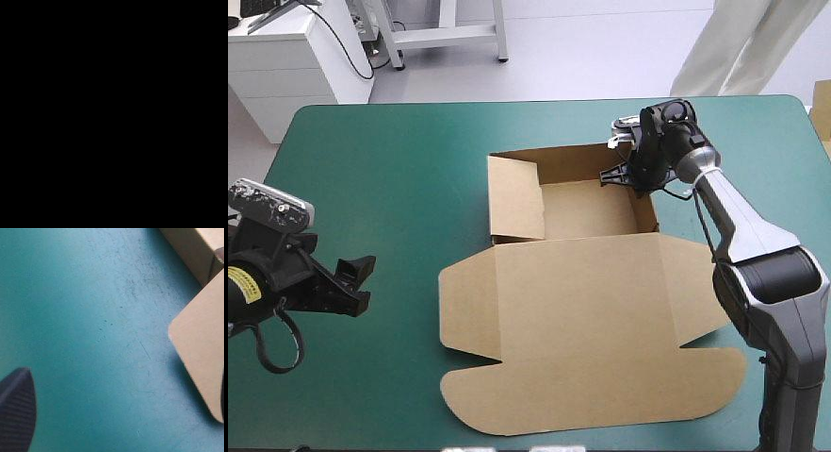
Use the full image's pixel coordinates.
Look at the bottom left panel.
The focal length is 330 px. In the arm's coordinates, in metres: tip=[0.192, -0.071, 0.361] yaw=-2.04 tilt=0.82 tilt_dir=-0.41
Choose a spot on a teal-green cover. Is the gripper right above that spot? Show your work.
Teal-green cover: at (48, 292)
Spot straight below the gripper: (144, 438)
Gap right in the picture ~ -0.130 m
Gap up in the picture ~ 0.202 m
Picture right, in the arm's axes = (cos(yaw), sin(yaw)) = (cos(-2.04), sin(-2.04)) = (-0.452, -0.892)
Picture up, in the arm's axes = (-sin(yaw), cos(yaw)) = (0.892, -0.452)
Move = gap right * picture right + gap up * picture up = -0.130 * (-0.452, -0.892) + 0.202 * (0.892, -0.452) = (0.239, 0.025) m
Target = tip + move = (0.192, -0.071) + (0.239, 0.025) = (0.431, -0.046) m
Length of the move = sqrt(0.239**2 + 0.025**2) = 0.240 m
Lined up (within 0.02 m)? 0.240 >= 0.02, so no
